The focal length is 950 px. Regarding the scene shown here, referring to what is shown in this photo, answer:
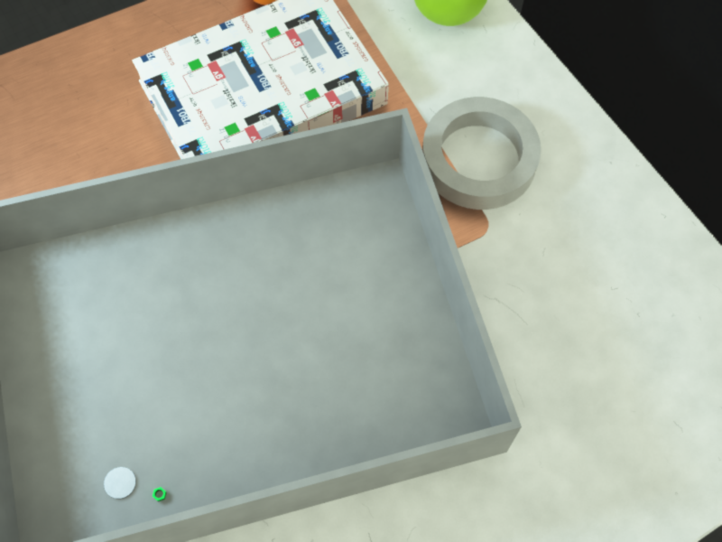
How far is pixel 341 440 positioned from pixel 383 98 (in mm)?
337

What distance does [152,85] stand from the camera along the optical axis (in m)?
0.899

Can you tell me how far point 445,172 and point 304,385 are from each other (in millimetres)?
234

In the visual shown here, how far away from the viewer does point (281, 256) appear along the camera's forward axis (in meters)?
0.856

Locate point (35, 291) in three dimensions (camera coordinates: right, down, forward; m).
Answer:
(-0.287, 0.018, 0.839)

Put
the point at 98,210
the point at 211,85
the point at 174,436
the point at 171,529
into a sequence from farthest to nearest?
the point at 211,85
the point at 98,210
the point at 174,436
the point at 171,529

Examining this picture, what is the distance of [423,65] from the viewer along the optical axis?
95.4cm

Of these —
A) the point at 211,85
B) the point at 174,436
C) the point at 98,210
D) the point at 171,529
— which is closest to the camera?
the point at 171,529

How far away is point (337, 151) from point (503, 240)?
0.172 metres

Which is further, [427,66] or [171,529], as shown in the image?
[427,66]

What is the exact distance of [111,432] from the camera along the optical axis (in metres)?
0.785

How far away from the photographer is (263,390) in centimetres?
80.2

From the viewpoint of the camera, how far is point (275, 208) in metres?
0.877

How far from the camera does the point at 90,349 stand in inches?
32.14

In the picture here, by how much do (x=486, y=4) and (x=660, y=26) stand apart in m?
0.222

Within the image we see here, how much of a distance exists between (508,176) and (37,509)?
49.4cm

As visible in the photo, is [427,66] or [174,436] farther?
[427,66]

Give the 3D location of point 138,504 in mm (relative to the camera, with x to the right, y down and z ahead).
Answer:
(-178, 187, 760)

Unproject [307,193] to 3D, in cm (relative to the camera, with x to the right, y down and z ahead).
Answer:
(-5.0, -7.2, 88.4)

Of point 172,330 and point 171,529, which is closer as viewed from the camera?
point 171,529

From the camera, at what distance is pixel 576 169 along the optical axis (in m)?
0.903

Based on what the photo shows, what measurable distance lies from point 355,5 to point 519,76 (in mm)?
187

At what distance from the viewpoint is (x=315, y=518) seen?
2.498 feet
